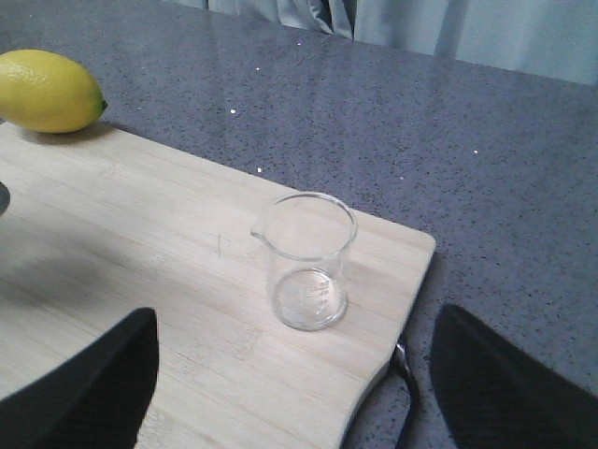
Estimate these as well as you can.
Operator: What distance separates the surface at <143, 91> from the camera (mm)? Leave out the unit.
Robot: 488
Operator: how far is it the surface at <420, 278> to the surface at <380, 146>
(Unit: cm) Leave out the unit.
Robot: 17.2
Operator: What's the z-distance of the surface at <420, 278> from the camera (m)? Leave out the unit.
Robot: 0.279
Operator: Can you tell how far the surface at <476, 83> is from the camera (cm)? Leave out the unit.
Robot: 51.3
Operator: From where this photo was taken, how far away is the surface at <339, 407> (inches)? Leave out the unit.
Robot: 8.6
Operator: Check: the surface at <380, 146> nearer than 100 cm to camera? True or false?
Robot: True
